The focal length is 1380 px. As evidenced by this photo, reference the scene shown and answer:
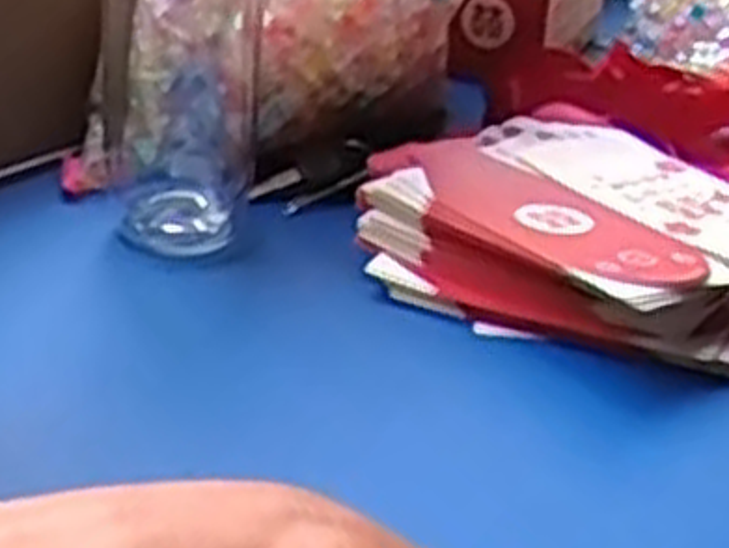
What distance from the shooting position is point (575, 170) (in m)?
0.748

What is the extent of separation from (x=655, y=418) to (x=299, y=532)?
1.668 feet

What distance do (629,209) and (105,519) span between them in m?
0.562

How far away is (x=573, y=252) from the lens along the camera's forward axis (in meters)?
0.632

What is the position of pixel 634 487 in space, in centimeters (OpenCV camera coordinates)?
(13.7, 10.9, 71.2)

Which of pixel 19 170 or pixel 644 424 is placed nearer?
pixel 644 424

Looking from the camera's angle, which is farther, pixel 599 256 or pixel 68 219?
pixel 68 219

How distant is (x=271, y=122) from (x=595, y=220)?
19.3cm

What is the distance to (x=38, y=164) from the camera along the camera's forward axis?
0.751 meters

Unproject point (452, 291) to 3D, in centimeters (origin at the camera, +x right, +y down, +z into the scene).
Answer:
(4.1, 0.9, 66.4)

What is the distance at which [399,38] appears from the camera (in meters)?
0.817

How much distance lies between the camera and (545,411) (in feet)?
2.253

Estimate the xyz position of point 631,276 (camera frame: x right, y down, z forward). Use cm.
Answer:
(11.5, 0.2, 61.7)

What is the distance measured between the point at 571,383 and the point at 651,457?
6.7cm

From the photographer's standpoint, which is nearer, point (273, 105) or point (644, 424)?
point (644, 424)

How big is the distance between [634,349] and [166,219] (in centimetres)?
24.4

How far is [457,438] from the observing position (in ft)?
2.328

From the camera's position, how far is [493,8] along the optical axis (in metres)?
0.972

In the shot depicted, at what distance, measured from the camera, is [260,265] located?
69.8 cm

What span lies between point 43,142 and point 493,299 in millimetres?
266

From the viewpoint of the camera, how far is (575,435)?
695 millimetres
